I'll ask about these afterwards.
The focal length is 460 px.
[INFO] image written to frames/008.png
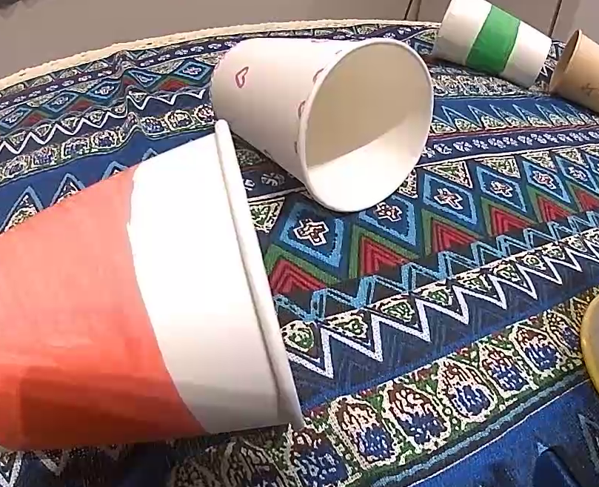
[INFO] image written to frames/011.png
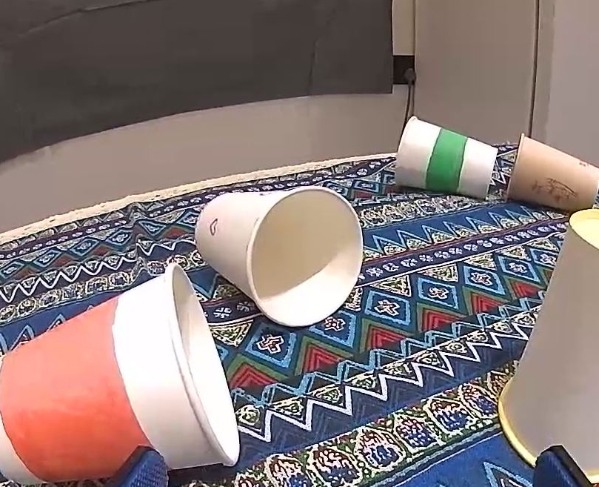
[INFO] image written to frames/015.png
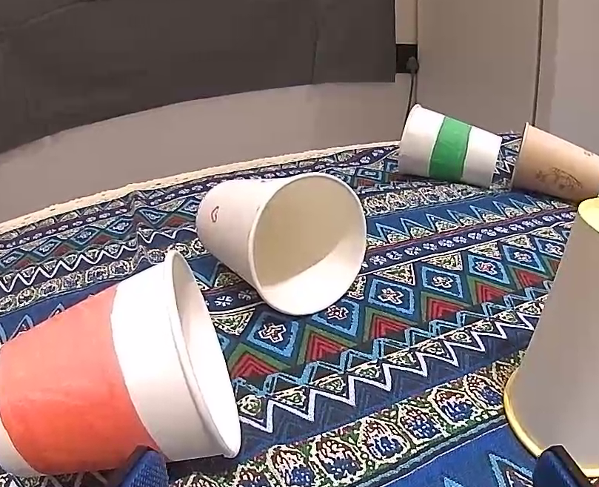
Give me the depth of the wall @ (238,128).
about 114.3cm
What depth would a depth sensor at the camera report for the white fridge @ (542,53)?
about 80.1cm
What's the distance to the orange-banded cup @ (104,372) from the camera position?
about 12.7cm
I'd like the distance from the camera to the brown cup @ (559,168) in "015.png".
about 37.3cm
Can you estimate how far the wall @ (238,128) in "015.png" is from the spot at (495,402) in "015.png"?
about 106.2cm
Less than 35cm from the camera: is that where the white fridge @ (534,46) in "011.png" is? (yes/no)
no
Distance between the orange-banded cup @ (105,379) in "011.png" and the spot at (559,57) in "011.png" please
about 97.7cm
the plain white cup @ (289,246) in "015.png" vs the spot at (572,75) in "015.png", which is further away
the spot at (572,75) in "015.png"
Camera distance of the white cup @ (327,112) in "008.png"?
about 20.3cm
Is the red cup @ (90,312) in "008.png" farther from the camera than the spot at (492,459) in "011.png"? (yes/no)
no
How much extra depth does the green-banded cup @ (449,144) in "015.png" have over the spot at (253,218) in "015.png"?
about 18.8cm
